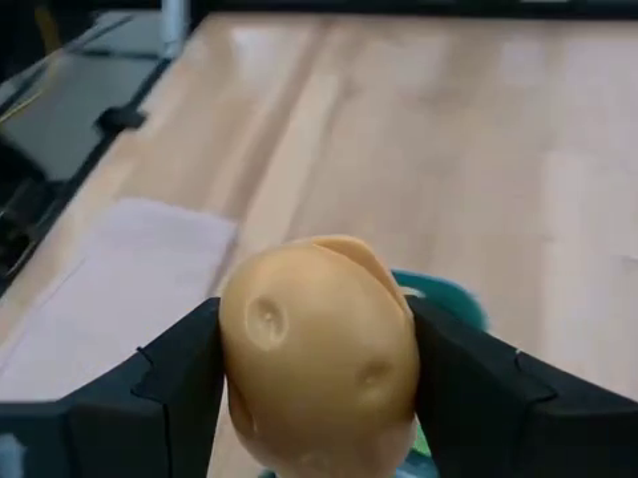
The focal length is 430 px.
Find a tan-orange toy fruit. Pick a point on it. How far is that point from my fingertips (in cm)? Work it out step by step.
Where the fingertips would meet: pixel (312, 314), depth: about 10.9 cm
Tan-orange toy fruit: pixel (317, 318), depth: about 7.8 cm
Forward = object depth - fingertip depth = 7.8 - 10.9 = -3.1 cm
Right of the fingertips: about -0.2 cm
Down from the fingertips: about -0.5 cm
Straight-line distance = sqrt(forward^2 + right^2 + down^2) = sqrt((-3.1)^2 + (-0.2)^2 + (-0.5)^2) = 3.1 cm
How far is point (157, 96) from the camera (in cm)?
50.3
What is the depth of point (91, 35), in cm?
245.9
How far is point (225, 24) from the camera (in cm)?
57.4
